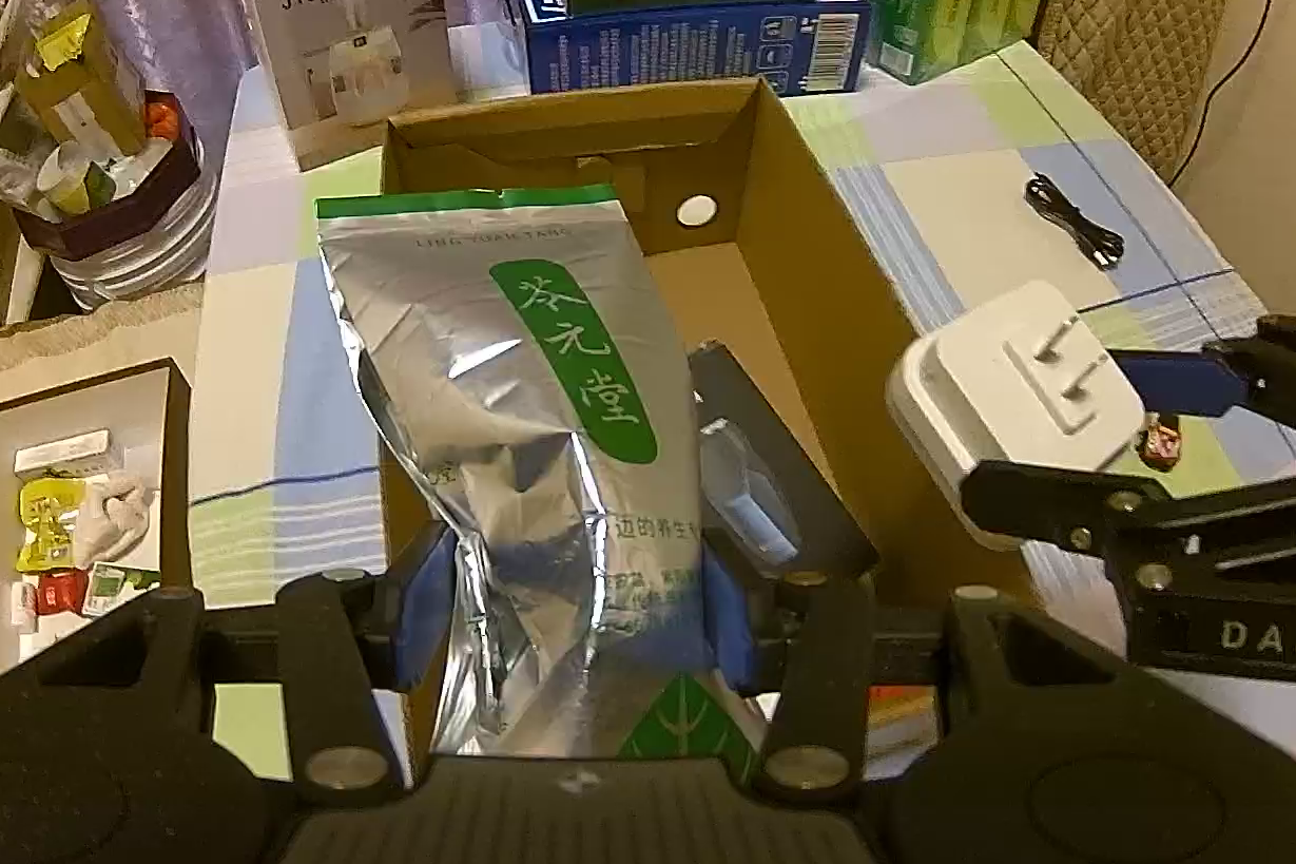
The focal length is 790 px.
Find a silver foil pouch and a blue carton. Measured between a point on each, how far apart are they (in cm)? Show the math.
Silver foil pouch: pixel (514, 347), depth ~ 15.0 cm
Blue carton: pixel (807, 48), depth ~ 58.4 cm
Gap across the image ~ 31.3 cm
Depth gap = 58.4 - 15.0 = 43.4 cm
Total distance = sqrt(gap across the image**2 + depth gap**2) = sqrt(31.3**2 + 43.4**2) = 53.5 cm
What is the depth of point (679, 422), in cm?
15.2
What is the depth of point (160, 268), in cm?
99.7
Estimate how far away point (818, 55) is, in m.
0.592
